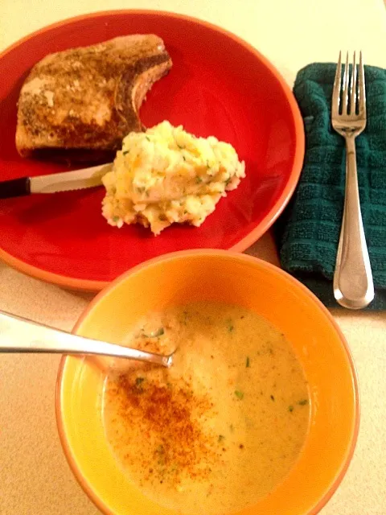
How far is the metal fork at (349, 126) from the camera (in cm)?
42.8
